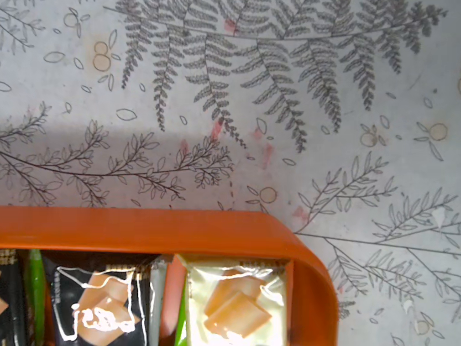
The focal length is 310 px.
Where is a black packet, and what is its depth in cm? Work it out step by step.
Position in the image: (100, 284)
Endpoints: (55, 336), (149, 332)
Size in the image = √((149 - 55)² + (336 - 332)²) = 94 px
Physical size ≈ 4.2 cm
Depth = focal length × physical size / size in the image = 310 × 4.2 / 94 = 13.9 cm
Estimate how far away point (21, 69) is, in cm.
15.7
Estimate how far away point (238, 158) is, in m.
0.159
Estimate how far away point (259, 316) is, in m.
0.131
